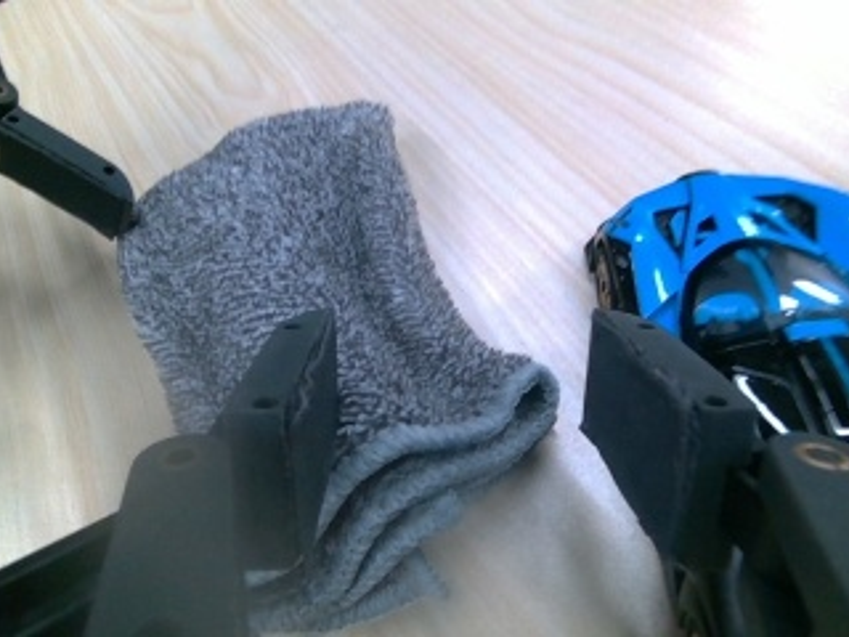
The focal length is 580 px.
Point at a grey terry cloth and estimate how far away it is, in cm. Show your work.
Location: (274, 234)
Edge pixels: (256, 122), (438, 590)
Span in the image = √((438 − 256)² + (590 − 122)²) = 502 px
Actual span ≈ 13.7 cm
Distance = focal length × actual span / span in the image = 580 × 13.7 / 502 = 15.8 cm
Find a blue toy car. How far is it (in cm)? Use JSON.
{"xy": [760, 261], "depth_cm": 13.4}
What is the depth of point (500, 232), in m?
0.183
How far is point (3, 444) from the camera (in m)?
0.179
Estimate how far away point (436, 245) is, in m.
0.185
